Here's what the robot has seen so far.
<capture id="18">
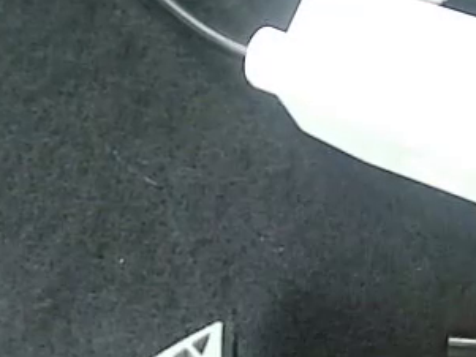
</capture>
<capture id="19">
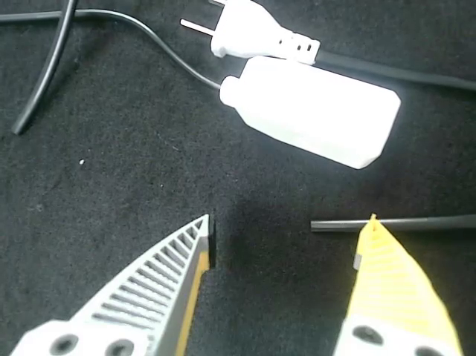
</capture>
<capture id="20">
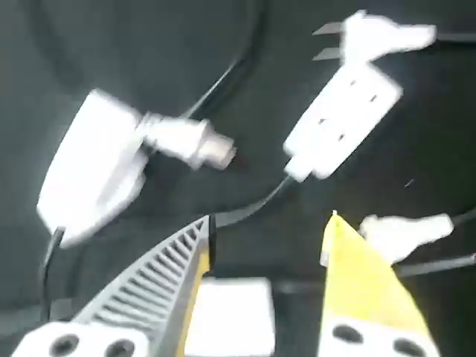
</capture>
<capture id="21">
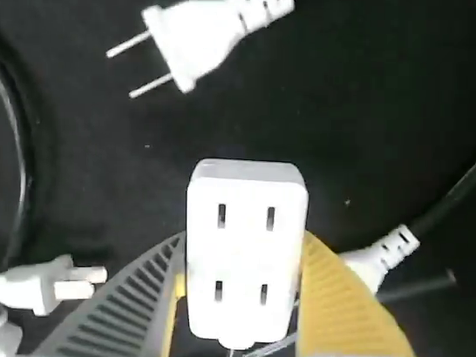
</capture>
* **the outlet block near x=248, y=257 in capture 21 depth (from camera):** 11.0 cm
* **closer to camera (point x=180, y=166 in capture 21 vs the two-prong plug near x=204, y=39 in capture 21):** the two-prong plug near x=204, y=39 in capture 21
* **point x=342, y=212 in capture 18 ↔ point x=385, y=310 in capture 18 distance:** 2.4 cm
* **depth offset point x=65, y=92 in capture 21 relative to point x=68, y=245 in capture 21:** -2.3 cm
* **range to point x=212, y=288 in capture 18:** 16.4 cm
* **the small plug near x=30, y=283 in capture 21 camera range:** 13.3 cm
